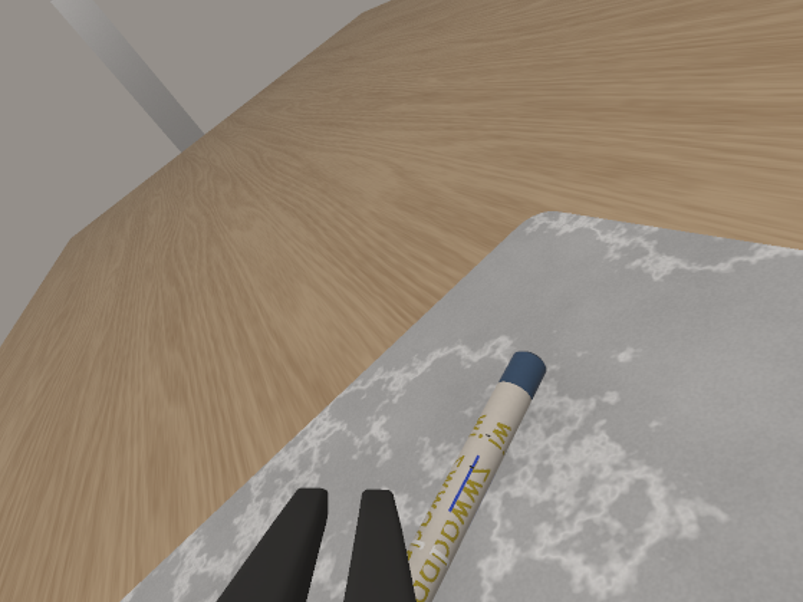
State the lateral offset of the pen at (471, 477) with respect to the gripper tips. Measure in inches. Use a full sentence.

The off-center distance of the pen at (471, 477) from the gripper centerline is 1.0 inches to the right.

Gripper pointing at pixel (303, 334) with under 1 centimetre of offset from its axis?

Nope.

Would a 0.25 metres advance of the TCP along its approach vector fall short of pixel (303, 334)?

Nope.

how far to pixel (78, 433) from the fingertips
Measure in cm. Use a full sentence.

The Euclidean distance from the gripper fingertips to pixel (78, 433) is 22.9 centimetres.

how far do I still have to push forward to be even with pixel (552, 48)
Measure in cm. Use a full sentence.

The forward offset of pixel (552, 48) from the gripper's fingertips along the approach axis is 22.0 centimetres.

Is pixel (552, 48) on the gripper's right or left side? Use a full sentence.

Measured against the claw, pixel (552, 48) lies right.

